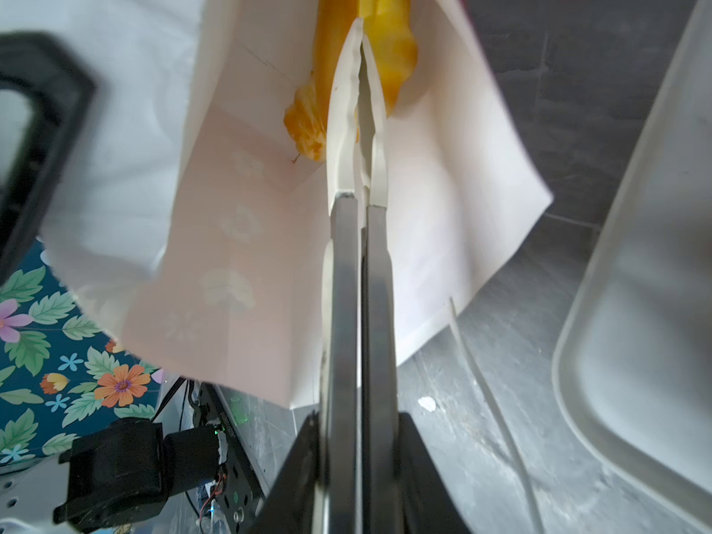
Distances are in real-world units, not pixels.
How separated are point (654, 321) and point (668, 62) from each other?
11.2 cm

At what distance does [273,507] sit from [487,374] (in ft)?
0.51

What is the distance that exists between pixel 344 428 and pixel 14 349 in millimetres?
708

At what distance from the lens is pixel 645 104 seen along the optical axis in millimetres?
139

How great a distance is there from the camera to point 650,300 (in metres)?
0.13

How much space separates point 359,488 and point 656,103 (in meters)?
0.19

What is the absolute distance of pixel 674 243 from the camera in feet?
0.42

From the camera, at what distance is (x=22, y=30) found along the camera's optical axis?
0.234ft

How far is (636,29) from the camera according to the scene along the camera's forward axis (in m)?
0.14

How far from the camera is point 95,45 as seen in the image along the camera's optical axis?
7.7 cm

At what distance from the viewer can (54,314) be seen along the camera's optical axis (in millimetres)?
517

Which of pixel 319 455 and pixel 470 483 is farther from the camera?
pixel 470 483

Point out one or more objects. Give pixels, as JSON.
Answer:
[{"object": "bag", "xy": [255, 232]}]

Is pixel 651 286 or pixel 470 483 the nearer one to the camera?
pixel 651 286

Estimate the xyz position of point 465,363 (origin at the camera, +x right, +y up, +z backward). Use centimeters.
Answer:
(6.9, -5.7, -19.0)

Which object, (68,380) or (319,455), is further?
(68,380)

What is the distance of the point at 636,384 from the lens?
13.2 centimetres

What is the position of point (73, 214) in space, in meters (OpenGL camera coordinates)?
(-0.095, 0.017, -0.100)
